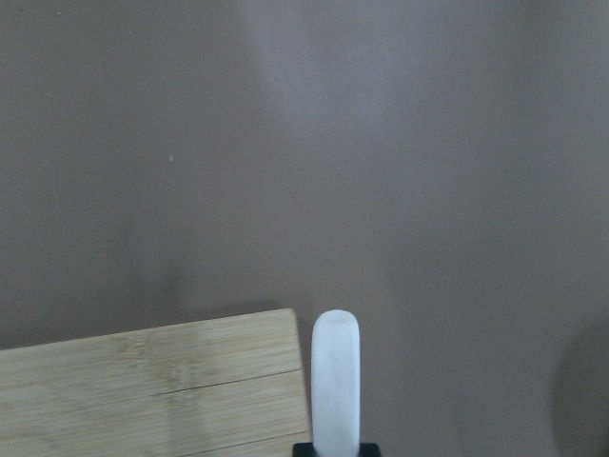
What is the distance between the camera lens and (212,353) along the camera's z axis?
0.773ft

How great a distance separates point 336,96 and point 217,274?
0.490ft

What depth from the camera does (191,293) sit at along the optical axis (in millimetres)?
258

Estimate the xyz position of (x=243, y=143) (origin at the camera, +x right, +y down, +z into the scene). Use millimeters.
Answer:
(-41, -58, 290)

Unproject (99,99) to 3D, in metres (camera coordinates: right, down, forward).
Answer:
(-0.132, -0.084, 0.283)

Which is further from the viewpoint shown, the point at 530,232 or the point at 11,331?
the point at 530,232

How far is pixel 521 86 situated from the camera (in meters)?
0.341

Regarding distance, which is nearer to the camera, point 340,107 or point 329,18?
point 340,107

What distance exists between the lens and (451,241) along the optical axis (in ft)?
0.962

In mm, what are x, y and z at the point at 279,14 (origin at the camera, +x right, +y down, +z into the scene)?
(-19, -158, 324)

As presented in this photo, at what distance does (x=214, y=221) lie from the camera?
0.272m

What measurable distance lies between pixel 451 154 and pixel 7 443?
0.308m

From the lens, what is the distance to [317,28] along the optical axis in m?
0.326

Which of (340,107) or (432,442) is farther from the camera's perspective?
(340,107)

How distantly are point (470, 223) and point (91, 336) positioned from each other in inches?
9.61

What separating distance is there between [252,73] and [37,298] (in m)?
0.194

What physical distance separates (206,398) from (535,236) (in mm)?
237

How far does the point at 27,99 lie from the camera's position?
27.6 centimetres

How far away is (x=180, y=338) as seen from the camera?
235 millimetres

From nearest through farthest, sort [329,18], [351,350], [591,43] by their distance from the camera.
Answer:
[351,350]
[329,18]
[591,43]

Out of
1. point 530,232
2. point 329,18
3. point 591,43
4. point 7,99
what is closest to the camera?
point 7,99

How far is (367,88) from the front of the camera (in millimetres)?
317

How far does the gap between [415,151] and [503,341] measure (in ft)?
0.450
